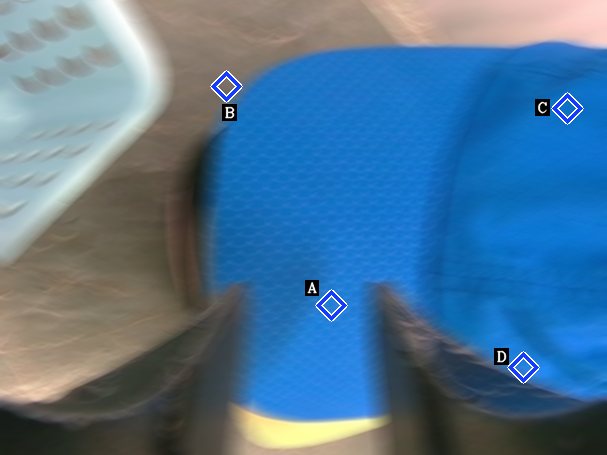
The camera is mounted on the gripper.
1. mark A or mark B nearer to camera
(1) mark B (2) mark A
(2) mark A
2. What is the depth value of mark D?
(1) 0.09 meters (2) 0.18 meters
(2) 0.18 meters
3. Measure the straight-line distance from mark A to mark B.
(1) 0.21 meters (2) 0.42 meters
(1) 0.21 meters
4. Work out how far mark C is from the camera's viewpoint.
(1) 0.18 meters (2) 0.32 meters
(1) 0.18 meters
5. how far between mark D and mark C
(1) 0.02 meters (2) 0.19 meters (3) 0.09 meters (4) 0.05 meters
(3) 0.09 meters
